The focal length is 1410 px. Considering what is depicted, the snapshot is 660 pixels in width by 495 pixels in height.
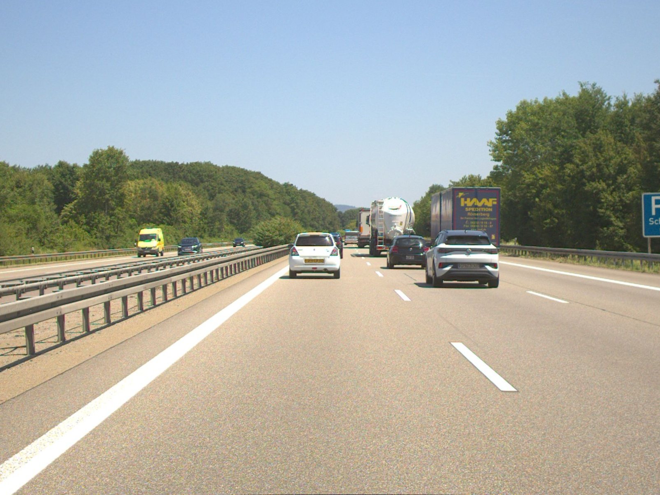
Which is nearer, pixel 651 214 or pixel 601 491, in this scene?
pixel 601 491

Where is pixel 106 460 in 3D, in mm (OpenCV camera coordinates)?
(-1486, 1405, 9395)

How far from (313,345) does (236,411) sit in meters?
6.86

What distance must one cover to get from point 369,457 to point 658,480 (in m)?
1.96

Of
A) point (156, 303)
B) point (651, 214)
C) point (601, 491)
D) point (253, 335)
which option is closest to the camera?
point (601, 491)

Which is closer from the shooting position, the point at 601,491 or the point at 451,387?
the point at 601,491

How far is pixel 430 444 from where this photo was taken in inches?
401

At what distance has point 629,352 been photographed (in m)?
18.3

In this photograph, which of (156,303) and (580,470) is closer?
(580,470)

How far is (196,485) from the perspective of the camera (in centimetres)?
853

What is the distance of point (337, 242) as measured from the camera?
45.6m

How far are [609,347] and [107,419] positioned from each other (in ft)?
30.4

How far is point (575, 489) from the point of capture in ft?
27.7

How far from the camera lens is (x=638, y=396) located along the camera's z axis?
43.8 feet

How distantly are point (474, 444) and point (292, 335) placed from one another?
34.3 ft

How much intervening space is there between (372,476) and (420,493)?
56 cm

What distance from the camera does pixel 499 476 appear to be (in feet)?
28.8

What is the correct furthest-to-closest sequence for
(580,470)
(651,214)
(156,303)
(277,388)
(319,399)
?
1. (651,214)
2. (156,303)
3. (277,388)
4. (319,399)
5. (580,470)

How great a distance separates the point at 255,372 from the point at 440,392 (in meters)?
2.54

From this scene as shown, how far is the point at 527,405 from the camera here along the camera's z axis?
12.6 m

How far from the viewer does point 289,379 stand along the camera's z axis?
14.7 metres

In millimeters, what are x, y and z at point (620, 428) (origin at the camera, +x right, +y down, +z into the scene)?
(2284, 1413, 11114)

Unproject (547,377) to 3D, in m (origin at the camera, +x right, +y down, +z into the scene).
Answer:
(2.33, 1.39, 15.16)
